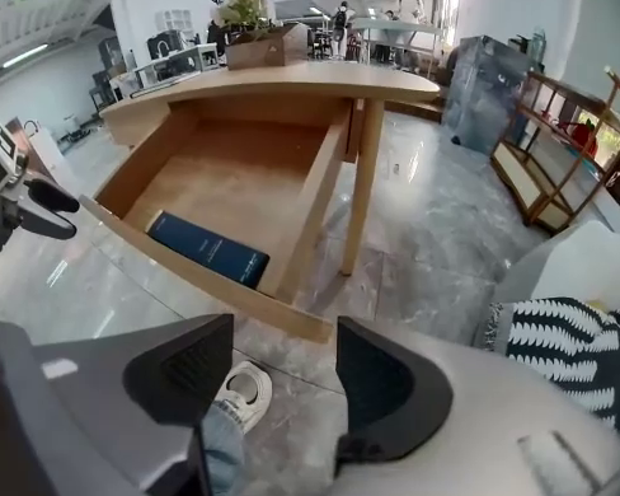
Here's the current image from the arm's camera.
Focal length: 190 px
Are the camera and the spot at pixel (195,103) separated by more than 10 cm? Yep.
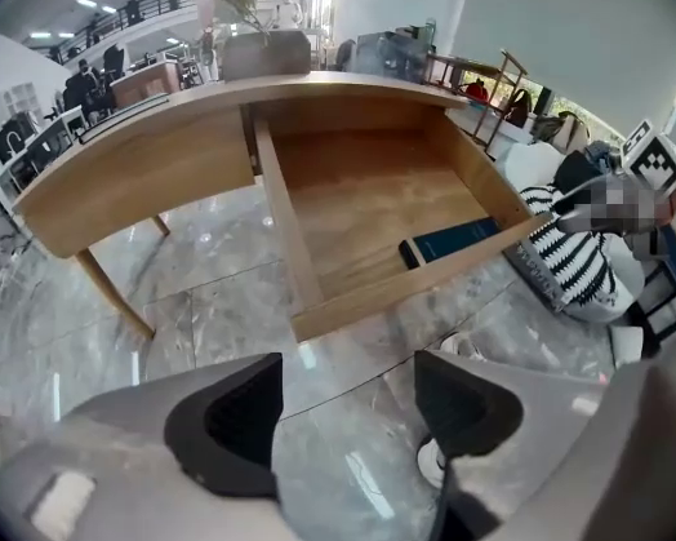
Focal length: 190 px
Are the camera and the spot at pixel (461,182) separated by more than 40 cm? Nope.
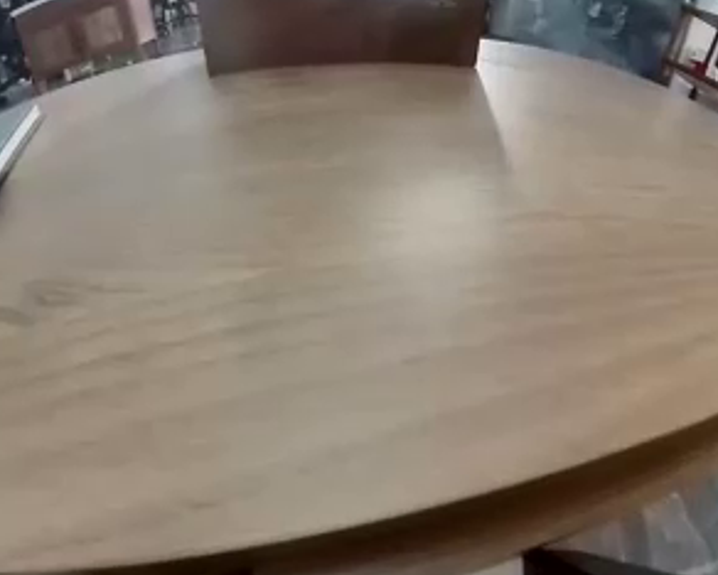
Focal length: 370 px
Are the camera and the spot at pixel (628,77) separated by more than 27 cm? Yep.
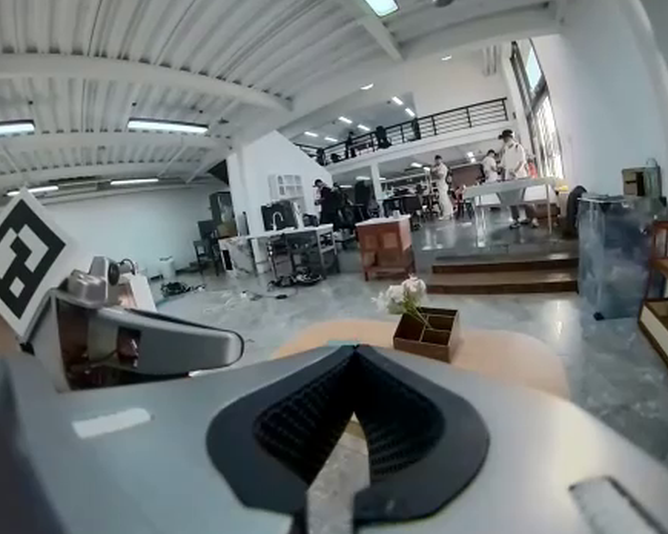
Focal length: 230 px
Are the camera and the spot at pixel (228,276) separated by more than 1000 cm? Nope.
